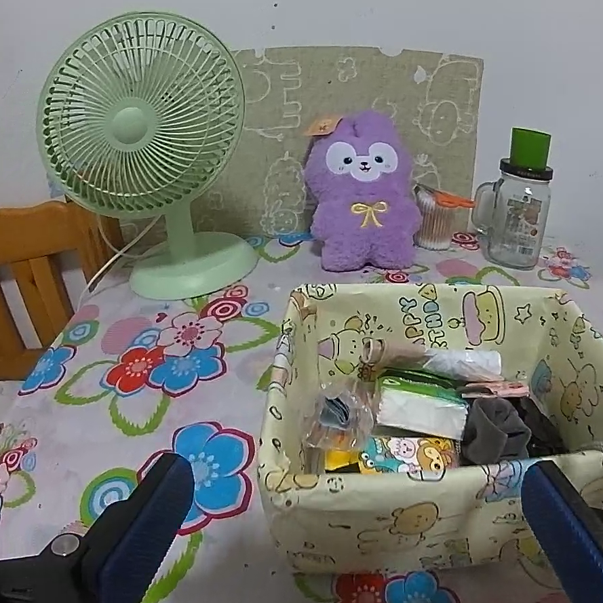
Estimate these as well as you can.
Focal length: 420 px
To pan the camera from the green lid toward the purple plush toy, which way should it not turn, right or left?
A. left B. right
B. right
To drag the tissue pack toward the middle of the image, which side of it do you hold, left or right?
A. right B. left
B. left
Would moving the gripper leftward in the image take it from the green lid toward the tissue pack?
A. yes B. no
A. yes
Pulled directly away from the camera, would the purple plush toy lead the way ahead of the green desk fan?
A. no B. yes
B. yes
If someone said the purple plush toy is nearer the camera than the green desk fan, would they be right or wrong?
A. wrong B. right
A. wrong
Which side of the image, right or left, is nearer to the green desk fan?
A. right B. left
B. left
